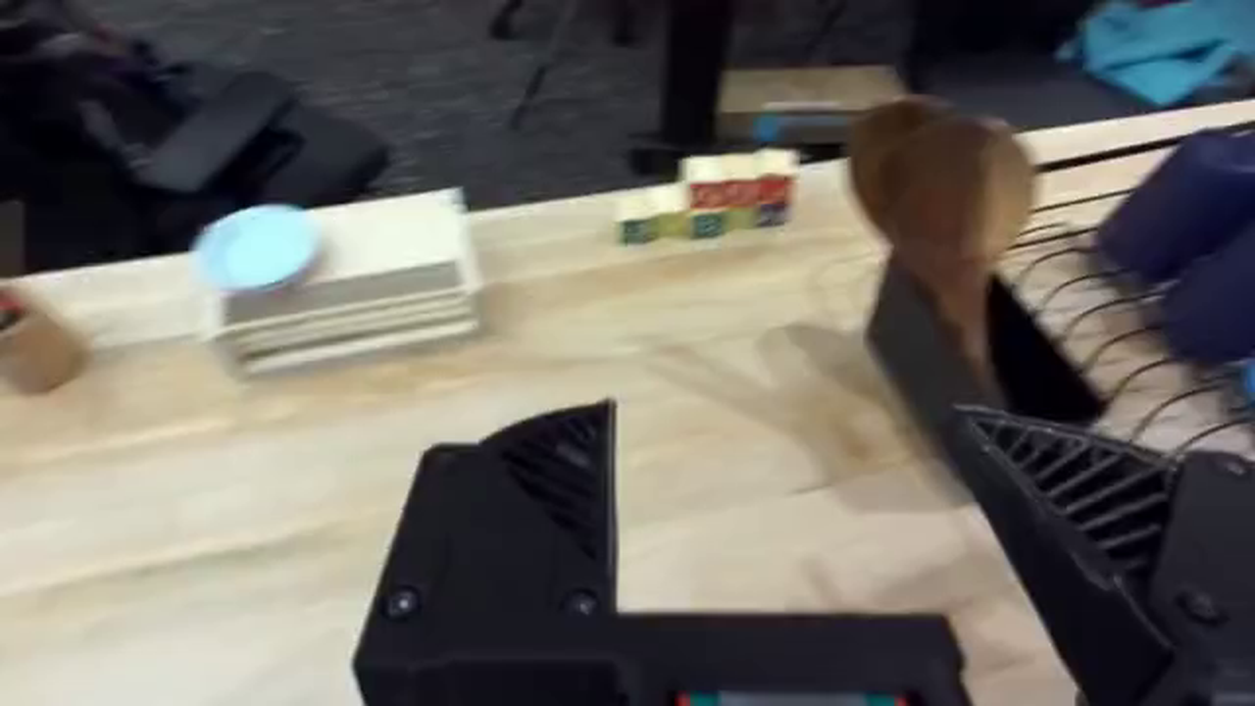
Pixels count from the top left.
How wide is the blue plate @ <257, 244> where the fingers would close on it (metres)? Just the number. 0.084
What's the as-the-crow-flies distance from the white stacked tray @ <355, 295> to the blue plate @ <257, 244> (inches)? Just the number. 2.9
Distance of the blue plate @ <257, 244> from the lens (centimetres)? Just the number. 50.5
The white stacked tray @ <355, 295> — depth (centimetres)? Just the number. 51.8
